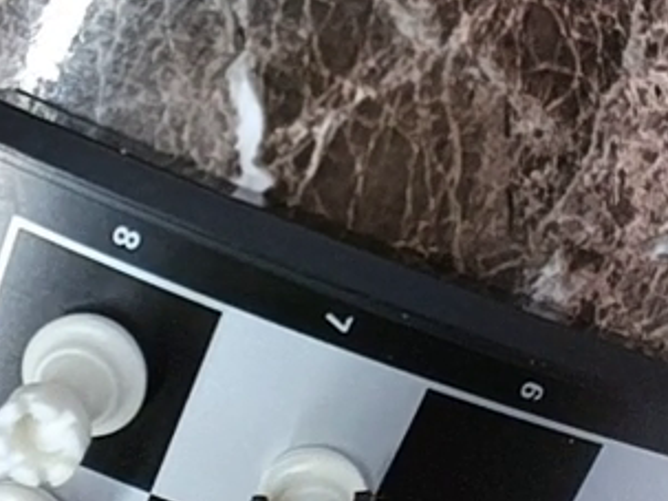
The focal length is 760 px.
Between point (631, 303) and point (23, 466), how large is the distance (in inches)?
3.94

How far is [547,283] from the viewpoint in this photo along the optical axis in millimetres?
124

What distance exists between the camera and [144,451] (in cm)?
10.8

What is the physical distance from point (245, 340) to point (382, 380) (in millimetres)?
20

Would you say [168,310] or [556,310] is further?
[556,310]

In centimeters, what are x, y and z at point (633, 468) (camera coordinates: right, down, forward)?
(4.9, 3.7, 11.5)

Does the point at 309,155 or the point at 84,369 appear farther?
the point at 309,155

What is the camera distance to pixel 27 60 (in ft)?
0.36

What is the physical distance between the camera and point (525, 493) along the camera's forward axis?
4.47 inches

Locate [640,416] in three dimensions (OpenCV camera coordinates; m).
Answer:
(0.049, 0.027, 0.113)

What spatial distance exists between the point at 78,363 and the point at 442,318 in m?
0.05

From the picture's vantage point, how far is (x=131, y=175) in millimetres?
101

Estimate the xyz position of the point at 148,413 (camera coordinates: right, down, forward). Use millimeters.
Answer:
(-27, 24, 107)

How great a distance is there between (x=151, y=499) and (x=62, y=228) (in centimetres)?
4.3

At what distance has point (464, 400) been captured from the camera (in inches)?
4.32

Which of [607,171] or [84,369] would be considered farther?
[607,171]

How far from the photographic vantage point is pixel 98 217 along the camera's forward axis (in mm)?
101

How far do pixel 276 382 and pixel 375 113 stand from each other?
44 mm

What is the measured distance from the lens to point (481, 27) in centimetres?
11.5

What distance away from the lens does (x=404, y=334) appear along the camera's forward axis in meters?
0.11

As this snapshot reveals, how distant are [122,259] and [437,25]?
60mm
